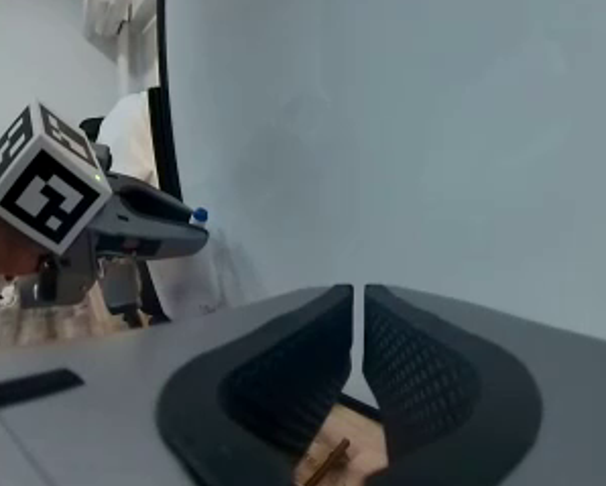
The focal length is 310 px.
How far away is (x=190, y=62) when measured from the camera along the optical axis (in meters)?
0.29

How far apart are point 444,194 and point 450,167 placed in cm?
1.6

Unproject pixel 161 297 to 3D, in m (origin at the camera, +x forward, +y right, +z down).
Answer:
(0.394, -0.174, 0.073)

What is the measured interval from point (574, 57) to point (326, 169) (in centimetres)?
16.6

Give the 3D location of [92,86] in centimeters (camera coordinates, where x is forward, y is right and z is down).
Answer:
(246.2, -205.7, -129.4)

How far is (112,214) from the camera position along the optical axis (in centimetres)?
24.5

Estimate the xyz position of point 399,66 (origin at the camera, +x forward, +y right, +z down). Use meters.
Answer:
(0.146, 0.052, -0.097)

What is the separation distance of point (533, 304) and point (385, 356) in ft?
0.37

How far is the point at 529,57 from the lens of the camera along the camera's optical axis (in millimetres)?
100

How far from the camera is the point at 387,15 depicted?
0.14 m

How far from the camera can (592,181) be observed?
0.348 ft

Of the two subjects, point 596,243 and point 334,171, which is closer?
point 596,243

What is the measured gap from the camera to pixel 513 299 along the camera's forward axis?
0.525 ft

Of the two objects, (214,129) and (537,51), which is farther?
(214,129)

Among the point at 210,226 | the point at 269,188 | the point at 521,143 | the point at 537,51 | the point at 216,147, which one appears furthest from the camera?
the point at 210,226

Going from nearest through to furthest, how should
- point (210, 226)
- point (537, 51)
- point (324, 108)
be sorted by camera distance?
1. point (537, 51)
2. point (324, 108)
3. point (210, 226)

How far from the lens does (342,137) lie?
0.19m

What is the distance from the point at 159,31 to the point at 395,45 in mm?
321

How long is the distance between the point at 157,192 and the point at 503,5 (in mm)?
342

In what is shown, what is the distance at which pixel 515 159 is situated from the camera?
5.01 inches

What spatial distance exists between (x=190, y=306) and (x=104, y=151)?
0.22 meters

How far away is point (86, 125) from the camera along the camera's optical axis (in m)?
2.36

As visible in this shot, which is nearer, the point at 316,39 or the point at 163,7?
the point at 316,39
